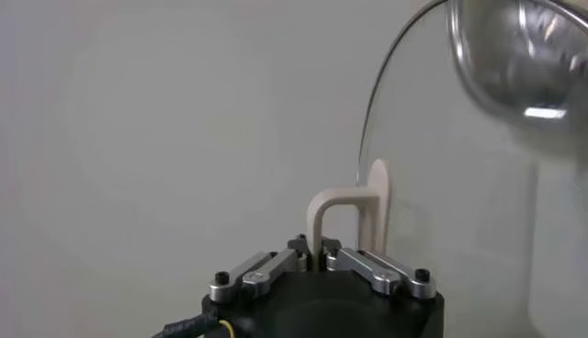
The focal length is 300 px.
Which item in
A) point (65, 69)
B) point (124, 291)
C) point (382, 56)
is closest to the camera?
point (382, 56)

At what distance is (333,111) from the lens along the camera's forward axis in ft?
1.79

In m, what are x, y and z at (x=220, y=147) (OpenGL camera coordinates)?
(-0.150, 0.048, -0.597)

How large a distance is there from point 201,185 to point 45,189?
38.9cm

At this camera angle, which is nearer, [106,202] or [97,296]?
[106,202]

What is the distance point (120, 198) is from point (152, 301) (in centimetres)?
25.6

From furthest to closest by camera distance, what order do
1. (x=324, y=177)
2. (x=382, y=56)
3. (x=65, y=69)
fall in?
(x=65, y=69) > (x=324, y=177) > (x=382, y=56)

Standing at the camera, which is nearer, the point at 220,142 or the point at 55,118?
the point at 220,142

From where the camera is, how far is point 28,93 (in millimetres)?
646

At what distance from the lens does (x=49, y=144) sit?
0.67m

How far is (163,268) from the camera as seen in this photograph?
2.235ft

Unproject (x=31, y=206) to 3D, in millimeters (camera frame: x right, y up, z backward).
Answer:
(-626, -81, -705)

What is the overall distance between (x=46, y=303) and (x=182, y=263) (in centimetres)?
41.2

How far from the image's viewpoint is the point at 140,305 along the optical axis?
0.71 m

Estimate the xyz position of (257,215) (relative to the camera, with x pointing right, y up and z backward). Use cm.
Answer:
(-8.0, -8.8, -61.4)

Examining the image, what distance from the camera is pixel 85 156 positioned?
2.142 ft

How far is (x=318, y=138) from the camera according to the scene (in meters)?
0.56

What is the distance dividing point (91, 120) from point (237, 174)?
0.34 m

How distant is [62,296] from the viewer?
2.447ft

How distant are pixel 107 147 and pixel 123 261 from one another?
0.27 m

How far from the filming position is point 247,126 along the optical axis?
1.896 ft

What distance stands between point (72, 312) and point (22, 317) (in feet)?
0.51

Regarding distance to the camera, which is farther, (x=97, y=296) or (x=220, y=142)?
(x=97, y=296)
